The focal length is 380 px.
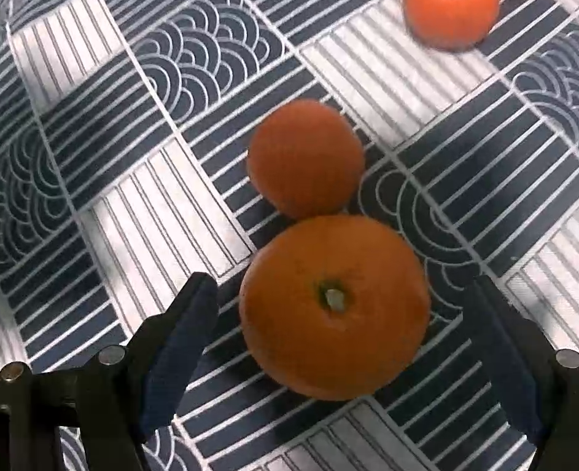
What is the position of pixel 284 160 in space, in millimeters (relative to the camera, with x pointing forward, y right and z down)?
(130, -2, -26)

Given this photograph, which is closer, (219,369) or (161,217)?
(219,369)

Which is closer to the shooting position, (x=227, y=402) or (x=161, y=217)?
(x=227, y=402)

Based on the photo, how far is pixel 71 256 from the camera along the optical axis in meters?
0.178

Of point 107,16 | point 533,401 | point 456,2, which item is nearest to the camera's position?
point 533,401

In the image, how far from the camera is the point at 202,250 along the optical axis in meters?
0.168

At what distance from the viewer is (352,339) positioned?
0.330 ft

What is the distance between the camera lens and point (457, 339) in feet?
0.461

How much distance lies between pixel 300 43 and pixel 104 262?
14.8 centimetres

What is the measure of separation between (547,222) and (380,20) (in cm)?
13.0

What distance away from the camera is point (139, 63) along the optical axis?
0.617 ft

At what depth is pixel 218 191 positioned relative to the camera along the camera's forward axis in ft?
0.564

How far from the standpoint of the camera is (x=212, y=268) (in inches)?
6.53

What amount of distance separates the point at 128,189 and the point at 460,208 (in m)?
0.158

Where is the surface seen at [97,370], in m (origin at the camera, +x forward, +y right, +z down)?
(0.070, -0.041, 0.030)

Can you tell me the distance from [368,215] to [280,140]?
52mm

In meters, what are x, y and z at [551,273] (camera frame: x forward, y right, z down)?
(0.136, 0.113, 0.021)

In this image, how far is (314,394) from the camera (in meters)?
0.110

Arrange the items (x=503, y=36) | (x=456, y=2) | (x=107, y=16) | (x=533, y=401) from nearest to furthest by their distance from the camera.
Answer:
(x=533, y=401), (x=456, y=2), (x=503, y=36), (x=107, y=16)

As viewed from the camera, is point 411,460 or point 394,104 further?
point 394,104

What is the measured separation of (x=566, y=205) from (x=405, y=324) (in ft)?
0.342

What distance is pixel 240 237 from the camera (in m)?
0.167

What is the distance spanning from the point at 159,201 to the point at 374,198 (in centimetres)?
10.1
